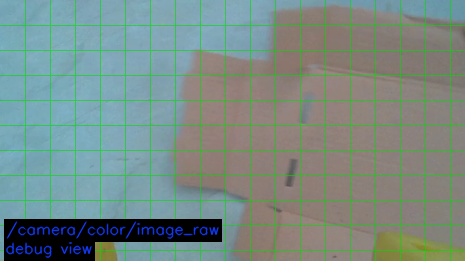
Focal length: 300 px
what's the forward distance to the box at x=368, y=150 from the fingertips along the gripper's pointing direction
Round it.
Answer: 10 centimeters
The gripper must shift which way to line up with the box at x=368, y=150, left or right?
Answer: right
